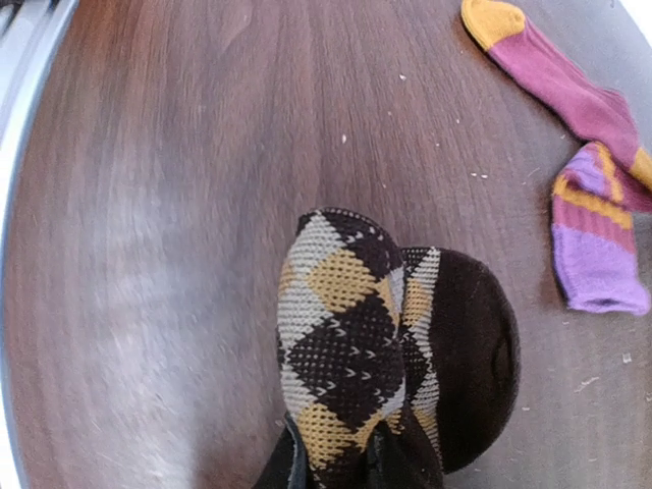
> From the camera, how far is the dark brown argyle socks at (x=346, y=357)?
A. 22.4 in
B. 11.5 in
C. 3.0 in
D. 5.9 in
C
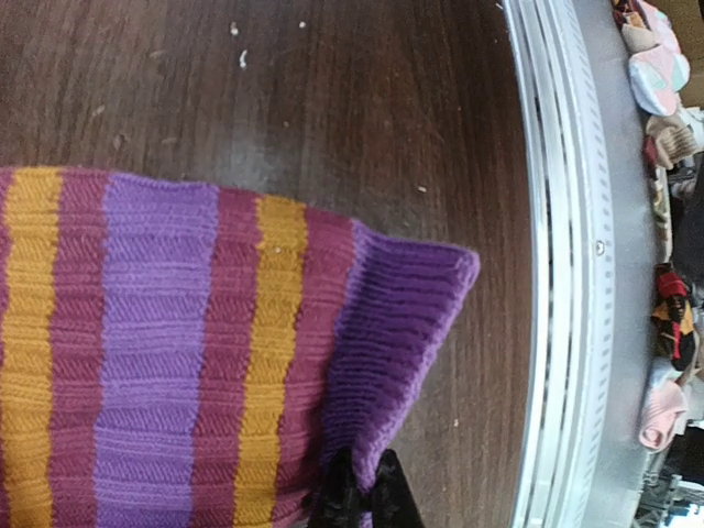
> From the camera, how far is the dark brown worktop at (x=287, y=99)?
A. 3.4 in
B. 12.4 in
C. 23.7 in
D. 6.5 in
A
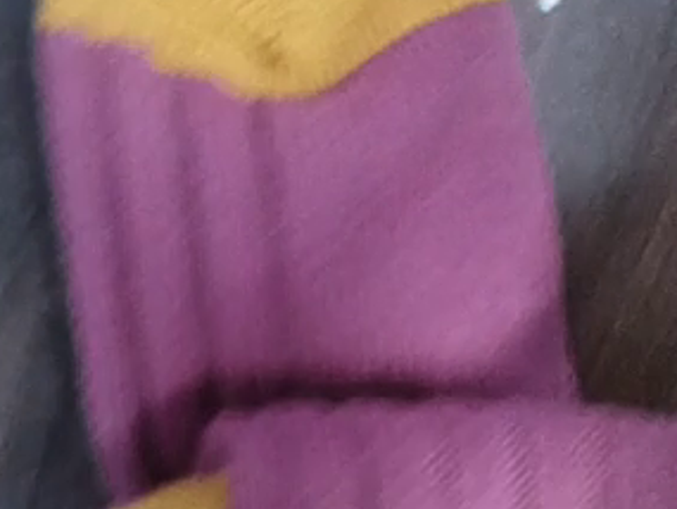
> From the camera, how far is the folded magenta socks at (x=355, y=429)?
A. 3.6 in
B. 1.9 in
A
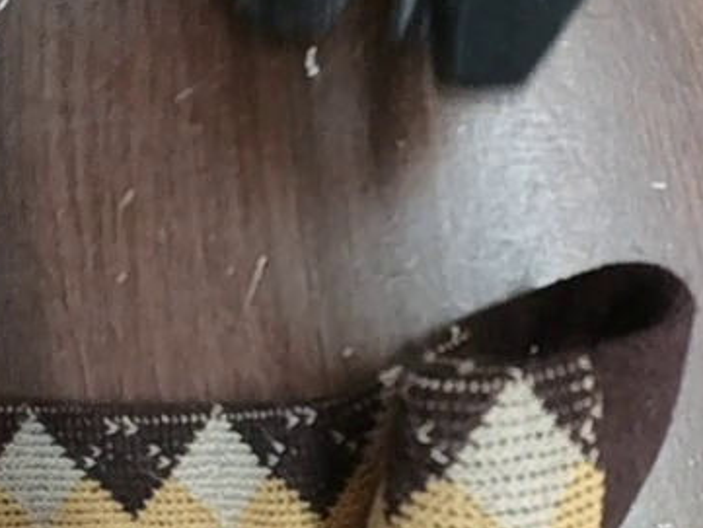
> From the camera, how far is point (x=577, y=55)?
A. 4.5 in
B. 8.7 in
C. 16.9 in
A
